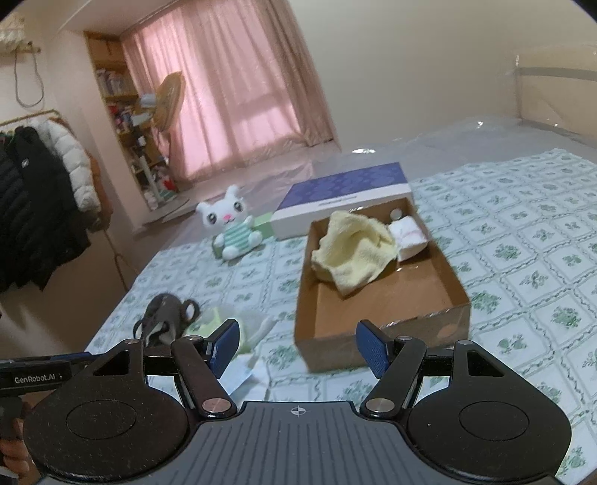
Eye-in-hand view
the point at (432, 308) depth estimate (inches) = 14.2
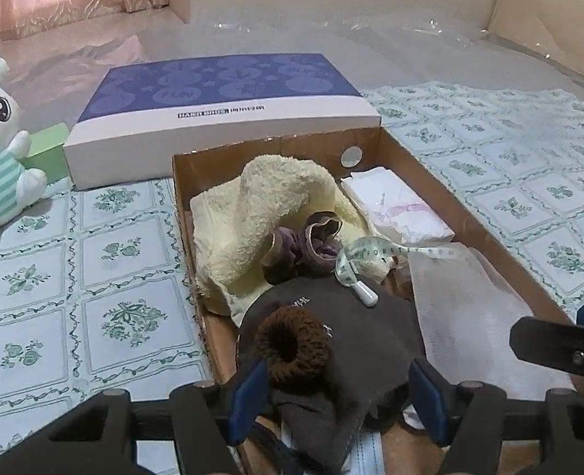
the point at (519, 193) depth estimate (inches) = 17.4
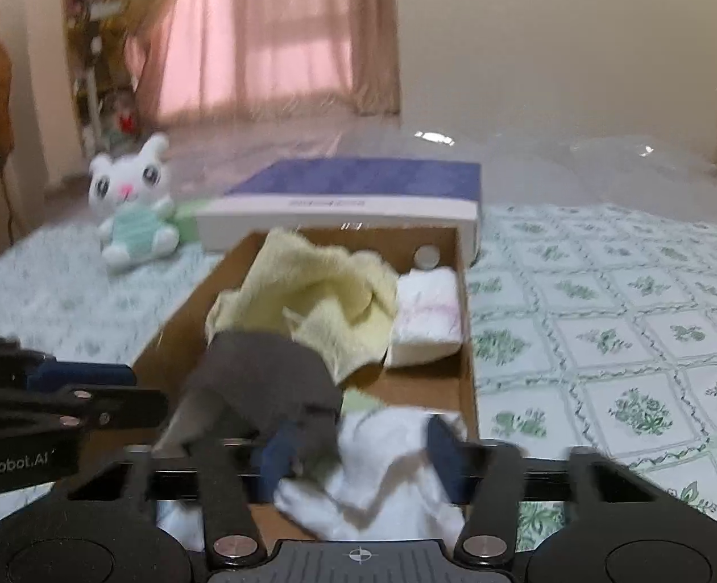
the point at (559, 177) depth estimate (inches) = 31.0
